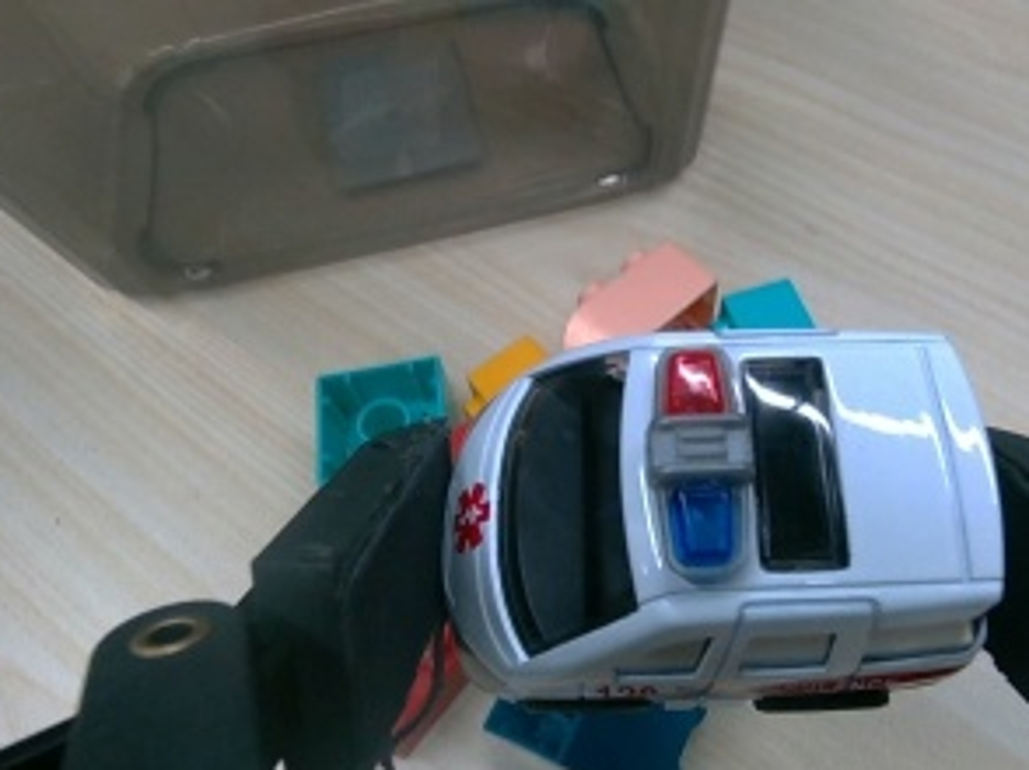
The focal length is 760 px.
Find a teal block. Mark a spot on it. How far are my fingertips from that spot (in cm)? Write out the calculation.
Where the fingertips would meet: at (692, 463), depth ≈ 11.2 cm
Teal block: at (383, 397), depth ≈ 19.9 cm
Forward = object depth - fingertip depth = 19.9 - 11.2 = 8.7 cm
Right of the fingertips ≈ -7.4 cm
Down from the fingertips ≈ -1.2 cm
Total distance = sqrt(forward^2 + right^2 + down^2) = sqrt(8.7^2 + (-7.4)^2 + (-1.2)^2) = 11.5 cm
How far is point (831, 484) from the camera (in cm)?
7.4
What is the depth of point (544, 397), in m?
0.083
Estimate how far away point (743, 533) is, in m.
0.071
